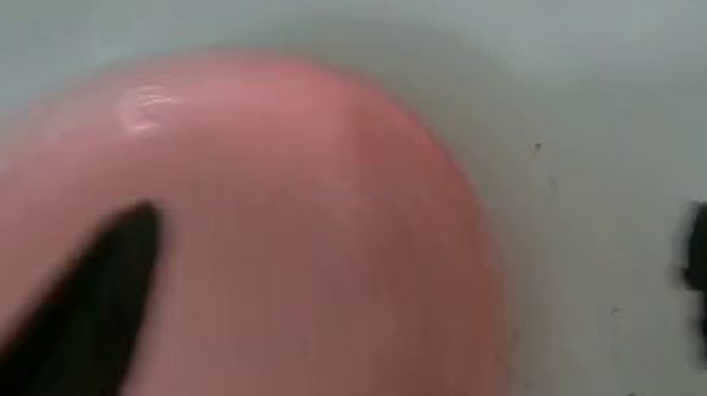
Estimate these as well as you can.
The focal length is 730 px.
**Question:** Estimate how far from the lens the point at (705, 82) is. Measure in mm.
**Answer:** 160

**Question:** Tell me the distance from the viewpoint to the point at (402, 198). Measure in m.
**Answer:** 0.17

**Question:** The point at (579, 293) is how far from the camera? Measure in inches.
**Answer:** 6

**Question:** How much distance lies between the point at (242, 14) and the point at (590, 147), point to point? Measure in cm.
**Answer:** 13

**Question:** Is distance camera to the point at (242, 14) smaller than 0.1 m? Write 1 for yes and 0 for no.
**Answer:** 0

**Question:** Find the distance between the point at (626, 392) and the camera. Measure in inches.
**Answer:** 5

